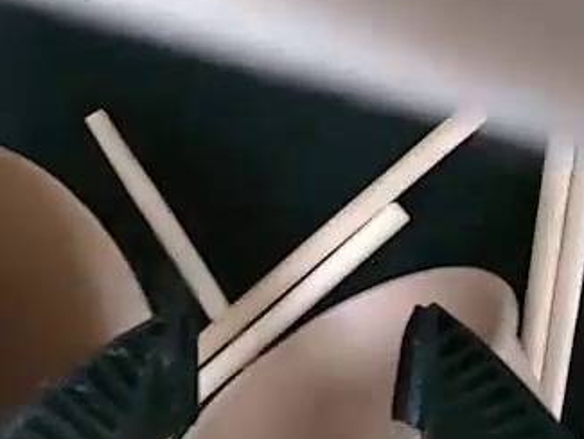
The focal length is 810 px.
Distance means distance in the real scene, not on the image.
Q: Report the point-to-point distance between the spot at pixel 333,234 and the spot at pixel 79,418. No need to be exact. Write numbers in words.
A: nine centimetres
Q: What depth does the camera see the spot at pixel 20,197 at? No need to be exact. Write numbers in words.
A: eighteen centimetres
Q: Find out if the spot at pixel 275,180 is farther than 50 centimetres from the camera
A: no
